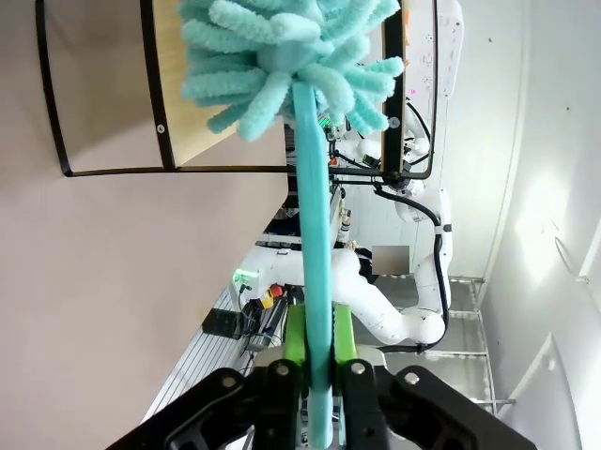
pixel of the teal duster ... (312,235)
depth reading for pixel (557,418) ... 1.76 meters
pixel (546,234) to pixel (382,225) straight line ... 1.85 meters
